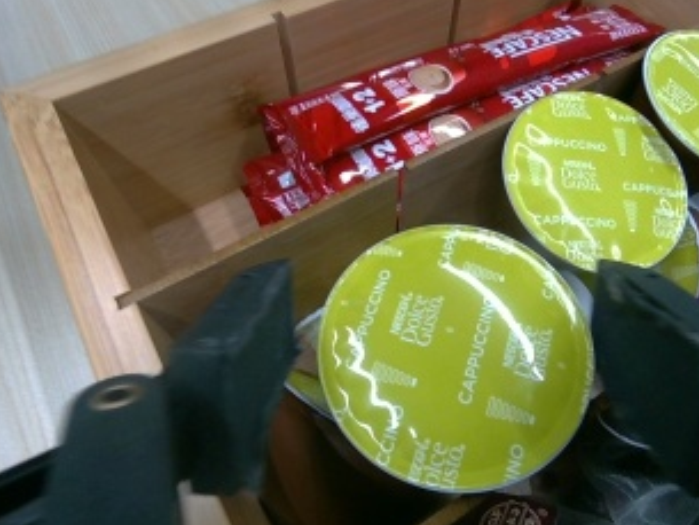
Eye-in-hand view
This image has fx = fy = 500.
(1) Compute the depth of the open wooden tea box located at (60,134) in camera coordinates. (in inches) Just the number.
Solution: 5.3
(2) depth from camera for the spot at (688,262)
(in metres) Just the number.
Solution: 0.127
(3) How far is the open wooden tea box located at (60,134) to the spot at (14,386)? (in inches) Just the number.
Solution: 3.8
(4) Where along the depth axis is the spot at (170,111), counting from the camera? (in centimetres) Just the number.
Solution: 16.2
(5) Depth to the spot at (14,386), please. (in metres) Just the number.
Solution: 0.181
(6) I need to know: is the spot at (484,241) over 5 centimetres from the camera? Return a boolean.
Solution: True
